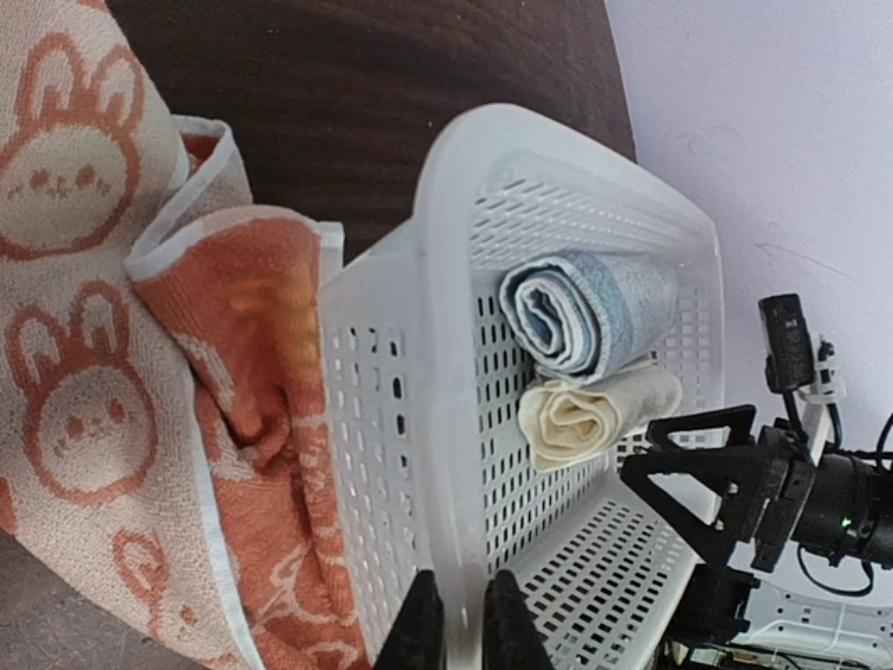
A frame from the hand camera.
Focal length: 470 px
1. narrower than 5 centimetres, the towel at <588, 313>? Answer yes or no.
No
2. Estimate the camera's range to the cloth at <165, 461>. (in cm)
11.5
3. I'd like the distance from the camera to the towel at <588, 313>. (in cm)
24.6
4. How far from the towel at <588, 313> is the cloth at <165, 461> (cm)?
20.9
